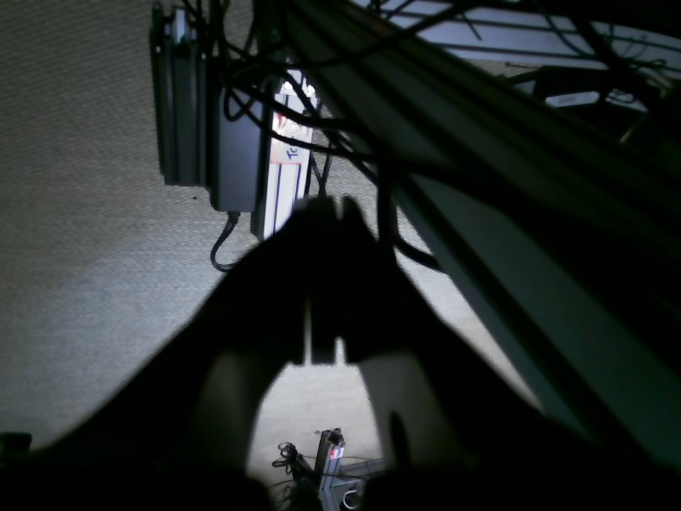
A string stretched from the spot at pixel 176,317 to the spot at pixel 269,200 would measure 14.7 inches.
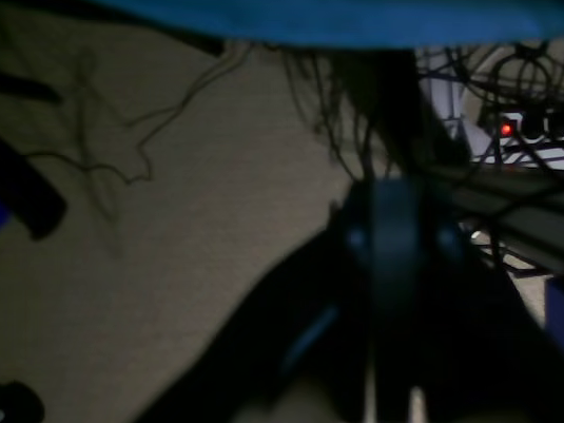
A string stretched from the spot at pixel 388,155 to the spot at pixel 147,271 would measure 17.7 inches.
